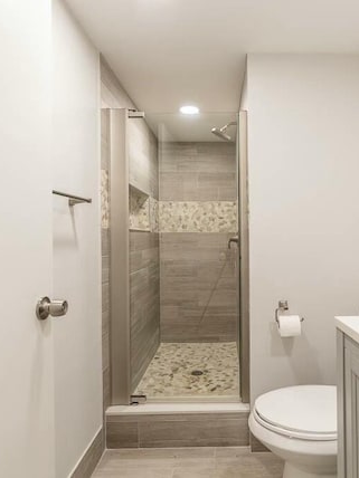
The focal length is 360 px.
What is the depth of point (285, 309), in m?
2.014
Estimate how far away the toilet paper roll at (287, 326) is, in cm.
190.6
